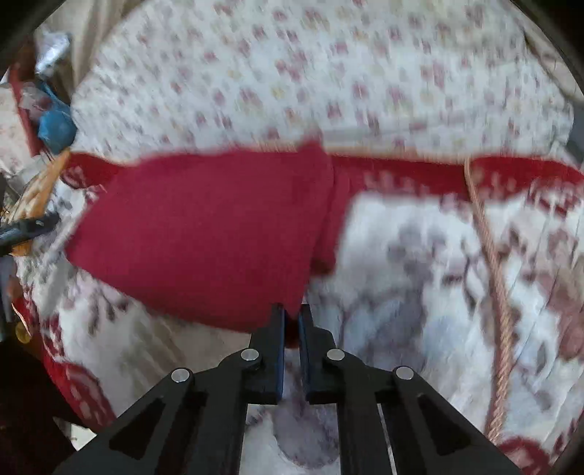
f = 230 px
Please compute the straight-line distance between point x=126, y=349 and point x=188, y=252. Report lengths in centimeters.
12.1 cm
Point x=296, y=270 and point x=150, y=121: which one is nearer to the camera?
point x=296, y=270
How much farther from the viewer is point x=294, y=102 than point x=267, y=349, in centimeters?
25.1 cm
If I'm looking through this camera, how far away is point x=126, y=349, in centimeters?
16.2 cm
